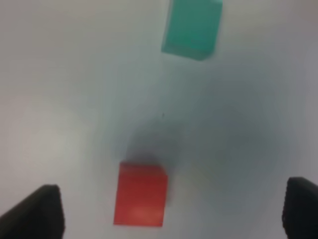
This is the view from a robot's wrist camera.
The red cube at x=140, y=194 less wide than 2 in? Yes or no?
yes
The teal cube at x=192, y=29 from the red cube at x=140, y=194, distance? I need it in inches. Round it. Leave out the unit.
5
